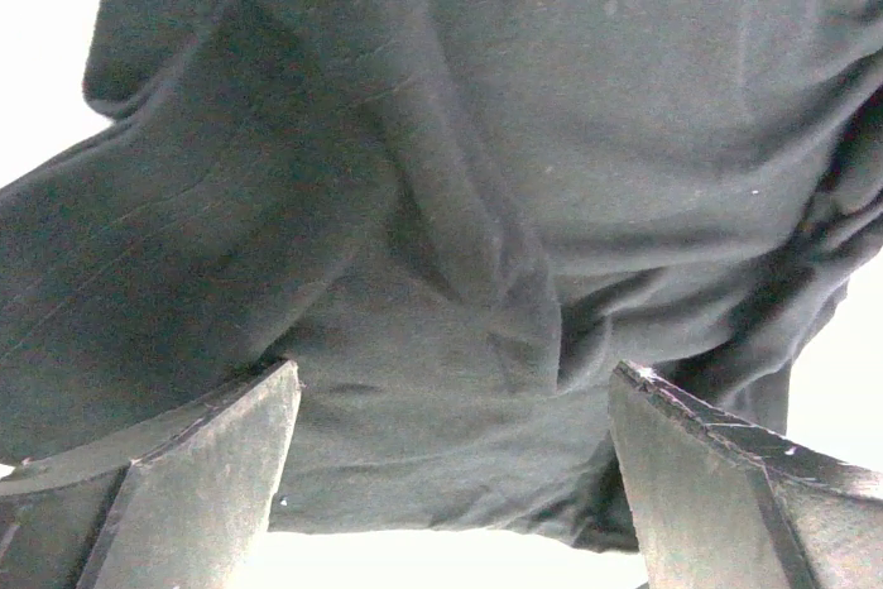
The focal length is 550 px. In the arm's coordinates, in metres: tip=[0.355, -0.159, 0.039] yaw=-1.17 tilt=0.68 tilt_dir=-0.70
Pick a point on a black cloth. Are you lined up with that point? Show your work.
Black cloth: at (456, 199)
Spot straight below the gripper: (414, 346)
Offset right in the image ≈ 0.013 m
Offset up in the image ≈ 0.043 m
Image right, in the arm's axes = (cos(yaw), sin(yaw)) = (cos(-1.17), sin(-1.17)) = (0.390, -0.921)
Image up, in the arm's axes = (-sin(yaw), cos(yaw)) = (0.921, 0.390)
Move = offset right × image right + offset up × image up = 0.013 × (0.390, -0.921) + 0.043 × (0.921, 0.390) = (0.045, 0.005) m
Target = tip + move = (0.355, -0.159) + (0.045, 0.005) = (0.400, -0.154) m
Length of the move = √(0.045² + 0.005²) = 0.045 m
Lined up (within 0.02 m)? 0.045 ≥ 0.02, so no
